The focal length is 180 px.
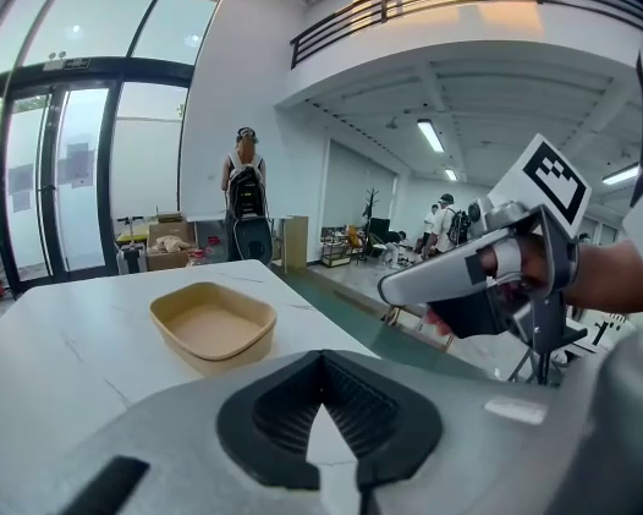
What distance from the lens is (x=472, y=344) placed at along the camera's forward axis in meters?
1.513

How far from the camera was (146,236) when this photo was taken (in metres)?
1.481

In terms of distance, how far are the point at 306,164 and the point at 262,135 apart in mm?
894

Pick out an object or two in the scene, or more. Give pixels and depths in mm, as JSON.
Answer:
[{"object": "backpack", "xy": [243, 191], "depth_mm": 1436}, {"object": "container", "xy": [213, 324], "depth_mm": 251}]

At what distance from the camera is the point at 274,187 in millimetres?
2711

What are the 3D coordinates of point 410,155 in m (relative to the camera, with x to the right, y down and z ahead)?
(2.290, -2.625, 4.212)

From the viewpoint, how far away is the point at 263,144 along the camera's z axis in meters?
2.391

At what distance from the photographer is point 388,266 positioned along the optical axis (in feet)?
13.764

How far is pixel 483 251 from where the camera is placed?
111 mm

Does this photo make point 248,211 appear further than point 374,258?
No

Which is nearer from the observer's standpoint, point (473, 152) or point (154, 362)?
point (154, 362)

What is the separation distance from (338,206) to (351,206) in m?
0.466

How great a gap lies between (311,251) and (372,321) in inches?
86.68

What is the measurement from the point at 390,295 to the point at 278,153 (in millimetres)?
3017

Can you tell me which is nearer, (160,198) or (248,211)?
(248,211)

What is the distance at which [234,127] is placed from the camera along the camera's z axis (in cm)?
206.5

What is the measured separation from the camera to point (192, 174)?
1.947 metres

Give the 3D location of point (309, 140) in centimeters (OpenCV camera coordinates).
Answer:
(-18.6, -200.9, 286.2)
